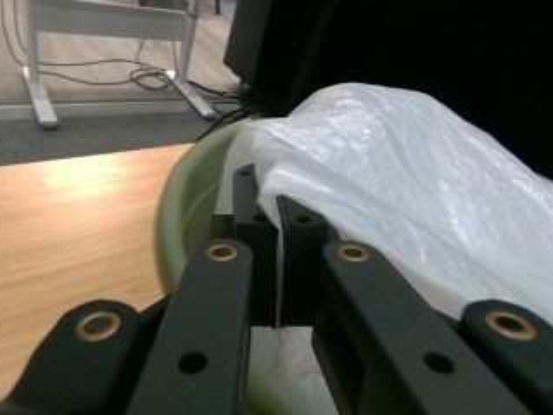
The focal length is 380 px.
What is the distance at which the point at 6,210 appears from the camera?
1.154 feet

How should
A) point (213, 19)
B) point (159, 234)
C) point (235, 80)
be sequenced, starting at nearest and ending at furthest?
point (159, 234) → point (235, 80) → point (213, 19)

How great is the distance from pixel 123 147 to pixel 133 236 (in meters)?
1.256

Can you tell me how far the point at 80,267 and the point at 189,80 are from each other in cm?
204.3

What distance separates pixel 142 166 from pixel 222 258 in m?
0.436

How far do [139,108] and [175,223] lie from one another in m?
1.824

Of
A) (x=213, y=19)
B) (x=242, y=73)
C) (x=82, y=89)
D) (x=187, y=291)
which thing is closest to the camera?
(x=187, y=291)

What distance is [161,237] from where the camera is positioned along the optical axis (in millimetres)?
135

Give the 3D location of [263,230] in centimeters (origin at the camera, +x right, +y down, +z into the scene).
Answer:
(-0.3, 0.5, 8.6)

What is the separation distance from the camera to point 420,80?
1.378 m

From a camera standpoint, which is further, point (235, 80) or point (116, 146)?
point (235, 80)

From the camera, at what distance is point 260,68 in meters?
1.904

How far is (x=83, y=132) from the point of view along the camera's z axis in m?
1.499

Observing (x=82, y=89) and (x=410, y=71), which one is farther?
(x=82, y=89)

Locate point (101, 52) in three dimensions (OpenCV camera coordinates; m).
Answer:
(-1.026, -0.906, 2.101)

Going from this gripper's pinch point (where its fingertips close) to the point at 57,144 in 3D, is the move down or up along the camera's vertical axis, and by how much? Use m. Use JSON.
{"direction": "up", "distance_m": 0.242}

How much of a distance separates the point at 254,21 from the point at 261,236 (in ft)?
6.529

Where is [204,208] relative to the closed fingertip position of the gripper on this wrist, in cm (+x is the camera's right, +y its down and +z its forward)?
(-3.5, 0.5, 9.7)

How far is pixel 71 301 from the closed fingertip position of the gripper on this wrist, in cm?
27.4

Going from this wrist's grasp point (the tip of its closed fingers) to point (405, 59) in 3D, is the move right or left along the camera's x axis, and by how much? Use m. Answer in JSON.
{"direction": "right", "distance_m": 0.470}

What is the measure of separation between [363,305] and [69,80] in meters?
2.109

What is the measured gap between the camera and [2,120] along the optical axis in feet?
4.541

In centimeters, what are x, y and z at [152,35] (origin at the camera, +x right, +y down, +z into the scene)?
(-61.3, -85.4, 180.6)

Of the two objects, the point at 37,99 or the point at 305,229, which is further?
the point at 37,99

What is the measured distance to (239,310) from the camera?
0.196 ft

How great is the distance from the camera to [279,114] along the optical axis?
76.41 inches

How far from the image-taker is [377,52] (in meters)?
1.485
